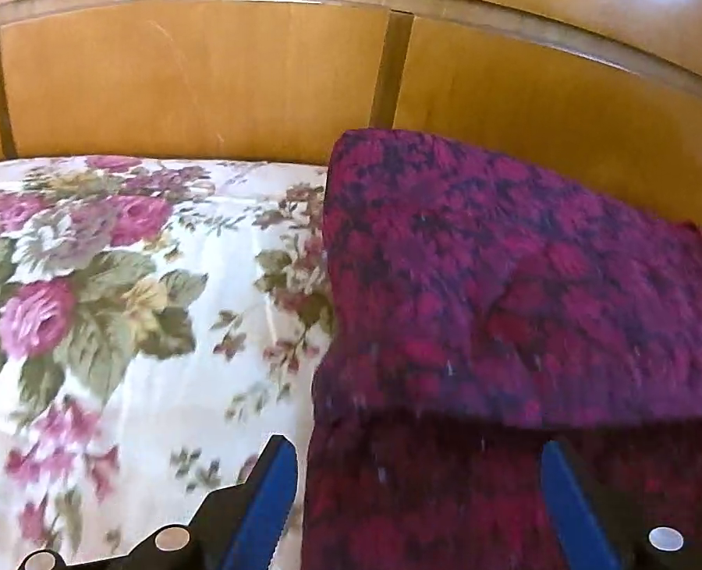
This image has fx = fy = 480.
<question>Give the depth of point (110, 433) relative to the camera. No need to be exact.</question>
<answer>roughly 0.19 metres</answer>
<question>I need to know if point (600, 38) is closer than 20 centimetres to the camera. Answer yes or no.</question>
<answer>no</answer>
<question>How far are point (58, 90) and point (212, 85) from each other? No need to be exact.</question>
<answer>roughly 0.16 metres</answer>
